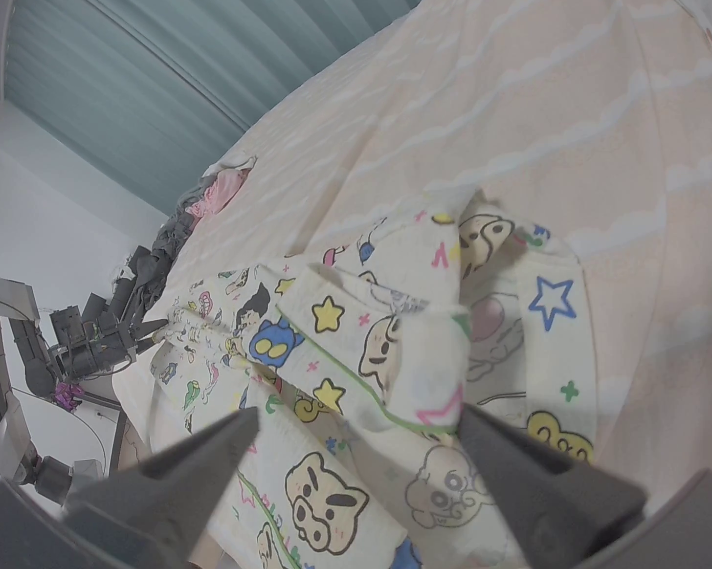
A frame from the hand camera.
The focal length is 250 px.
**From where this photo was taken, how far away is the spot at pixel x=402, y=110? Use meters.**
The camera sees the spot at pixel x=402, y=110 at a depth of 0.258 meters.

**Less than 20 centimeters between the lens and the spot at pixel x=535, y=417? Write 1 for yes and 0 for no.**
1

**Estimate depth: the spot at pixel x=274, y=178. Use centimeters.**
The spot at pixel x=274, y=178 has a depth from the camera of 45.6 centimeters.

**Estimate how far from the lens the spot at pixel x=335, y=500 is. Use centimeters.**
The spot at pixel x=335, y=500 sits 9.5 centimeters from the camera.

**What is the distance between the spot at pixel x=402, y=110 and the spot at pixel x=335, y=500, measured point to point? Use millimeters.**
distance from the spot at pixel x=402, y=110 to the spot at pixel x=335, y=500 is roughly 350 millimeters

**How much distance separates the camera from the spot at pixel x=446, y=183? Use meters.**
The camera is separated from the spot at pixel x=446, y=183 by 0.182 meters.

